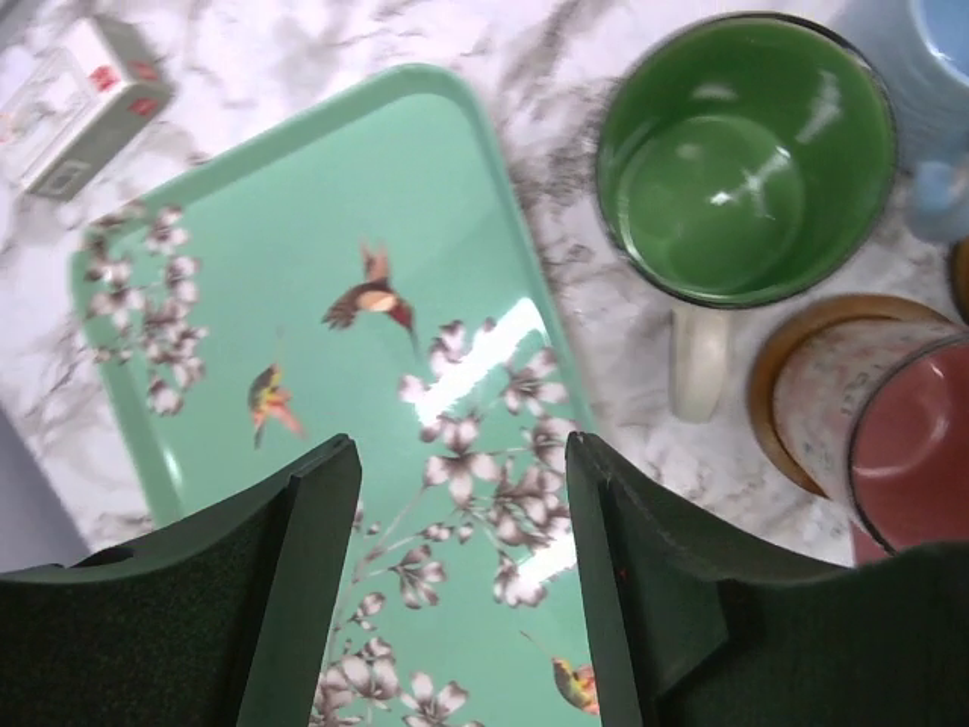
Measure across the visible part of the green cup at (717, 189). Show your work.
Physical size ~ 9.8 cm
Edges: (614, 99), (820, 279)
Apparent size = sqrt((820 - 614)**2 + (279 - 99)**2) = 274 px
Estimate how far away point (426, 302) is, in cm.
35.6
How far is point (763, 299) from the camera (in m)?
0.211
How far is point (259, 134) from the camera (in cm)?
37.3
